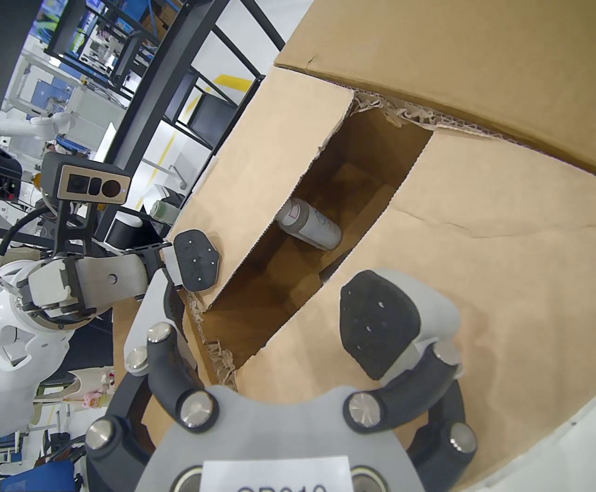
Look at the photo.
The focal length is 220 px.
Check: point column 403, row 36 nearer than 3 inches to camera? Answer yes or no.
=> no
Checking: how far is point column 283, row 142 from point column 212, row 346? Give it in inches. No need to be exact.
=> The distance separating point column 283, row 142 and point column 212, row 346 is roughly 7 inches.
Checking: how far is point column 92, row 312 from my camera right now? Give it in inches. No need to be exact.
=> Point column 92, row 312 is at a depth of 7 inches.
